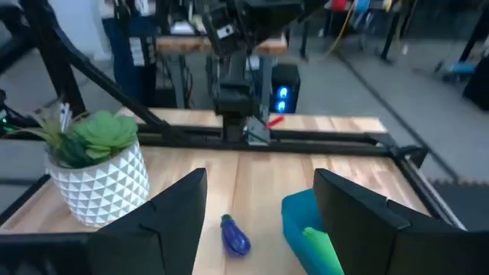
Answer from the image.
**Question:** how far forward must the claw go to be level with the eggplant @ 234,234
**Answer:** Approx. 195 mm

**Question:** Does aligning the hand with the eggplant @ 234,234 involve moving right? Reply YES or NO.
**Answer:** NO

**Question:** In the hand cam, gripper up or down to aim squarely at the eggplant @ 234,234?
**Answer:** Down

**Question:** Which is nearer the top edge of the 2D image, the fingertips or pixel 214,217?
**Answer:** The fingertips

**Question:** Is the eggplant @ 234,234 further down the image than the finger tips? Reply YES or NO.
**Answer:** YES

